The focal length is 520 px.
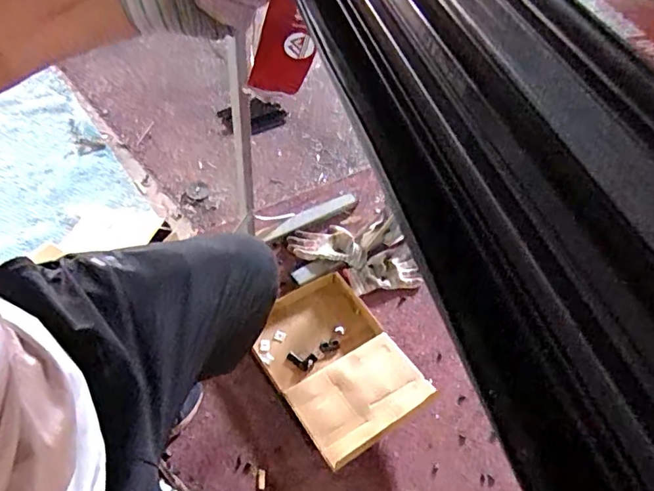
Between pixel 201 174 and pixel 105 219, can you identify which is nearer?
pixel 105 219

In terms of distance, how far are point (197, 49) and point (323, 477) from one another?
142.5cm

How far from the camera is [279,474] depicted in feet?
3.099

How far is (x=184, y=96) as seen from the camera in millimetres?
1653

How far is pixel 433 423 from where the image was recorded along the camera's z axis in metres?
1.024

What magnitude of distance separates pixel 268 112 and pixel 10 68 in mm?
1264

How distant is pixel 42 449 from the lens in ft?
1.149

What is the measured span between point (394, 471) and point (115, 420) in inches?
25.86

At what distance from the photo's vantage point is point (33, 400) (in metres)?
0.368

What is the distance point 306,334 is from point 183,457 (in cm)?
34.7

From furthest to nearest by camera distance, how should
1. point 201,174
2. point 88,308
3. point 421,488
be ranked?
1. point 201,174
2. point 421,488
3. point 88,308

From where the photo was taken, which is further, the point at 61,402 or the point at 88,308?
the point at 88,308

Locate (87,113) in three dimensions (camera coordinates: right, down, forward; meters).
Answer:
(-0.737, -0.404, 1.585)

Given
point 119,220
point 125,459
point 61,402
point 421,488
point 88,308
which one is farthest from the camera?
point 119,220

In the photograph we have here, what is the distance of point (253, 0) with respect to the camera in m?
0.385

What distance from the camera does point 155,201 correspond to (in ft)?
4.445

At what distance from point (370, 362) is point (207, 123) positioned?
3.001 ft

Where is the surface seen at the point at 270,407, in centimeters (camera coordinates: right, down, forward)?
(-11.1, 32.1, 102.0)

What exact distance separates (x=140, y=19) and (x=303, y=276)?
2.812ft

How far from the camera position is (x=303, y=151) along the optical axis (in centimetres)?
154.3

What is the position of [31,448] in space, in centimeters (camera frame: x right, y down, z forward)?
(-19.8, 13.6, 34.6)

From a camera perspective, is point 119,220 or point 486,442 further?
point 119,220

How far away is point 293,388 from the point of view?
3.357 feet
